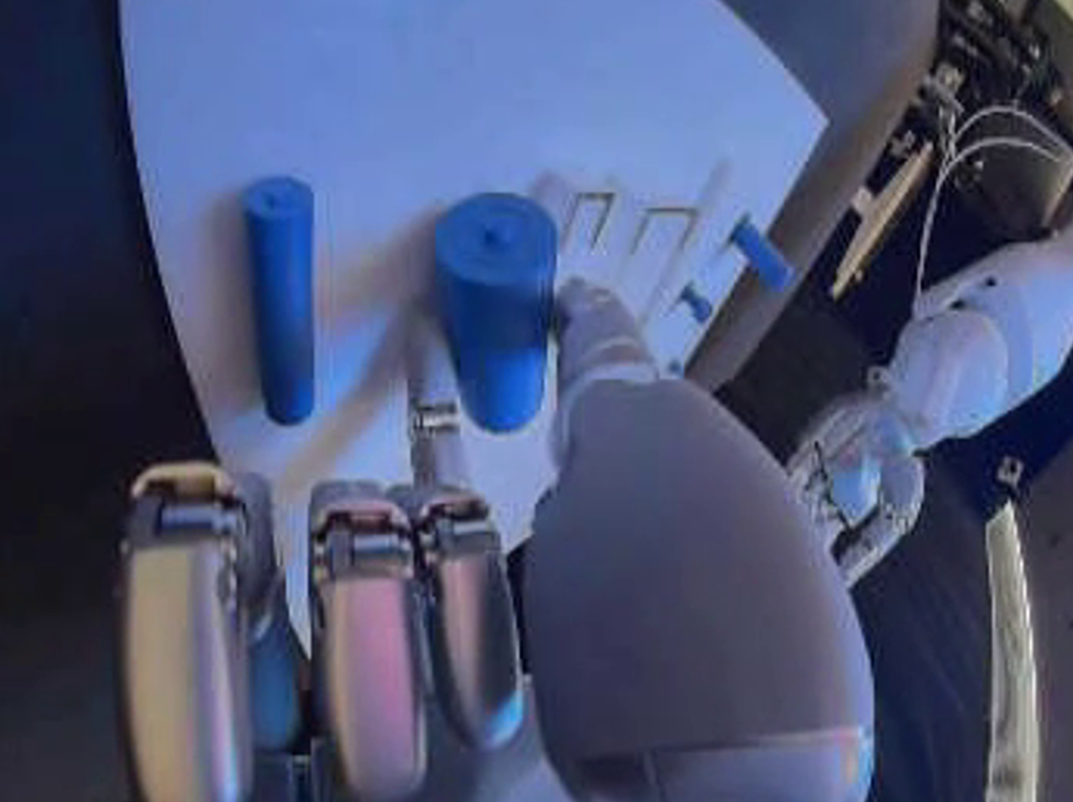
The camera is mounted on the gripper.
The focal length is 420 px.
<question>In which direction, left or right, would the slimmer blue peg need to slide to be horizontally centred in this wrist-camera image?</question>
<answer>right</answer>
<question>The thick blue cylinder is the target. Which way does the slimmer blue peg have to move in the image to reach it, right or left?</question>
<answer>right</answer>
